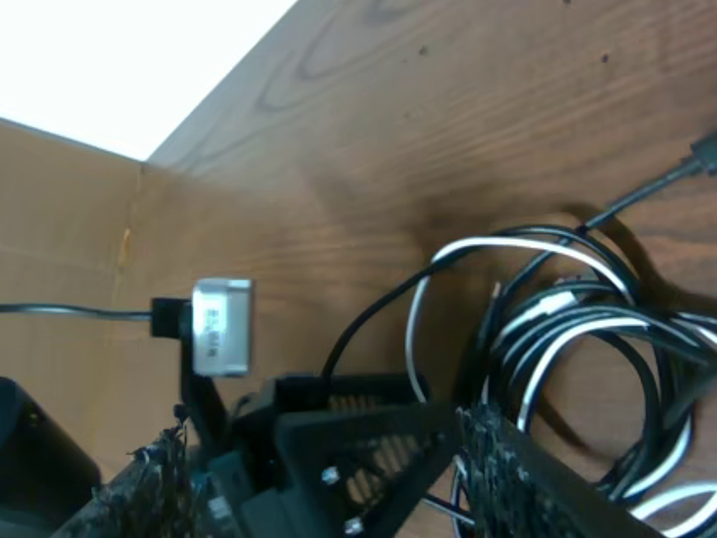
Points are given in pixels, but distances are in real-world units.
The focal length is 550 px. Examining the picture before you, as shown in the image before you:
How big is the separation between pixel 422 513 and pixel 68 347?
813 millimetres

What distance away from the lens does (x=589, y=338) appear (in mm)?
244

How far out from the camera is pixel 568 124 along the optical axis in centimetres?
27.6

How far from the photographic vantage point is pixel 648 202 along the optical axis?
237 mm

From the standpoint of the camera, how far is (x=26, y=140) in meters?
0.90

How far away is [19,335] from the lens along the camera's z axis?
0.86 m

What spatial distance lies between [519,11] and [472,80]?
0.04 meters

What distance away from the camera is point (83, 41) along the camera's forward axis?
27.10 inches

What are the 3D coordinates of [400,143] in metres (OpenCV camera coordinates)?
(0.028, -0.086, 0.382)

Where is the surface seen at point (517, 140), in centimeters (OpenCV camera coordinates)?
(8.3, -6.8, 29.9)

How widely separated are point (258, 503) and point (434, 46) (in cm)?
30.6

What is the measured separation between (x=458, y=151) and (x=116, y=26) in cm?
53.8

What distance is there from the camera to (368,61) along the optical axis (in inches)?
17.27

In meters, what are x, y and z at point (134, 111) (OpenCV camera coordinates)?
(-0.357, -0.251, 0.847)

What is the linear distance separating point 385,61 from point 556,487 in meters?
0.39

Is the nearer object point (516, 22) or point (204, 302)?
point (204, 302)

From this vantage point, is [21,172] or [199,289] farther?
[21,172]

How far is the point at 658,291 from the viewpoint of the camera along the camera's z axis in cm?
22.6

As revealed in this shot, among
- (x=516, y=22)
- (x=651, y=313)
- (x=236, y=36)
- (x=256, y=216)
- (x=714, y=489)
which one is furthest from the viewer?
(x=236, y=36)

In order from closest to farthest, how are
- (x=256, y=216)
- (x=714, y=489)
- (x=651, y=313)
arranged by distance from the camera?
1. (x=714, y=489)
2. (x=651, y=313)
3. (x=256, y=216)

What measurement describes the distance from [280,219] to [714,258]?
1.173ft

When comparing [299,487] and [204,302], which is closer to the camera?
[299,487]

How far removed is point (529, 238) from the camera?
0.28 m
